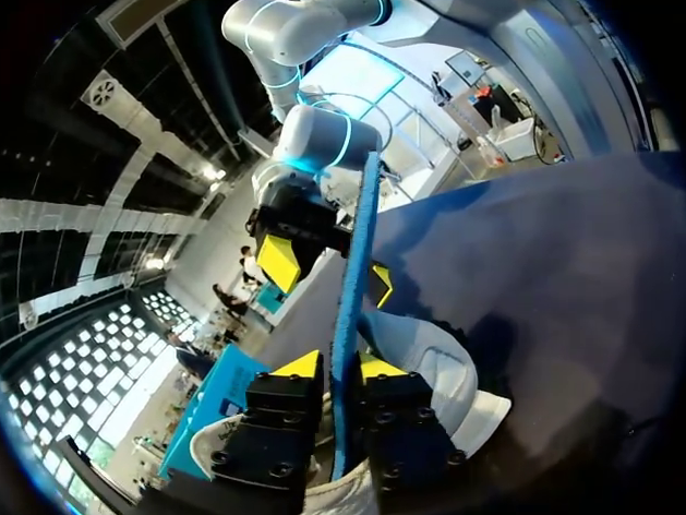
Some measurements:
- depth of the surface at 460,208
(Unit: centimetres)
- Roughly 35.7 cm.
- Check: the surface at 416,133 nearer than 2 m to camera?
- No.
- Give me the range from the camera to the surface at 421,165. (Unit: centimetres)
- Roughly 314.4 cm.
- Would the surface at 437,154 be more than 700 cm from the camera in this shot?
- No.
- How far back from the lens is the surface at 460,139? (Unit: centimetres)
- Roughly 274.0 cm.
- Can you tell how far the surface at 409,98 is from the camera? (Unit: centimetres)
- Roughly 253.7 cm.
